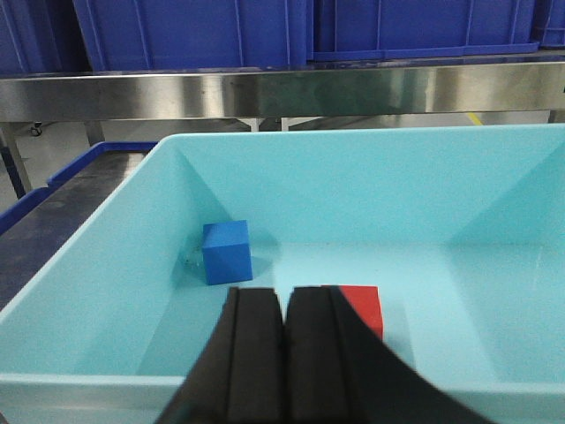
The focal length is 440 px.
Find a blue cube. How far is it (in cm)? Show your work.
Location: (227, 252)
Edges: (202, 255), (250, 249)
Size in pixels = sqrt((250 - 202)**2 + (255 - 249)**2) = 48 px
Real size ~ 3.5 cm
Depth = focal length * real size / size in pixels = 440 * 3.5 / 48 = 32.1 cm
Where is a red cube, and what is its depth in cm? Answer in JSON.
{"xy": [366, 306], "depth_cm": 25.0}
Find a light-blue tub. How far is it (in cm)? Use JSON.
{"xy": [96, 264], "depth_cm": 22.9}
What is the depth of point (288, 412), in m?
0.070
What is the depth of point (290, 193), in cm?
35.8
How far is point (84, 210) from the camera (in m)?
0.450
